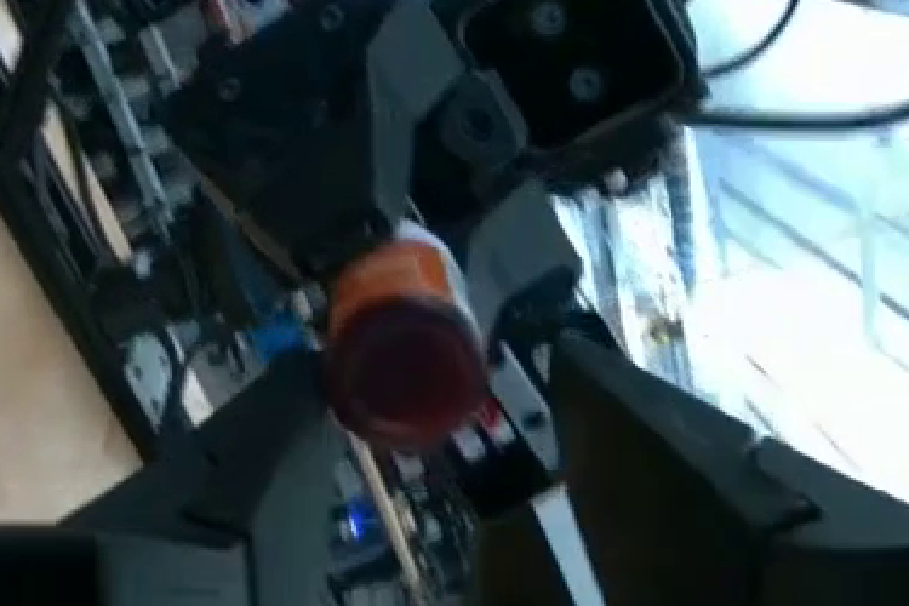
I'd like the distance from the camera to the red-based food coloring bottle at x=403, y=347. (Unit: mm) About 92 millimeters
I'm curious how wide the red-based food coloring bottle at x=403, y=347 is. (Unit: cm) About 1.9 centimeters
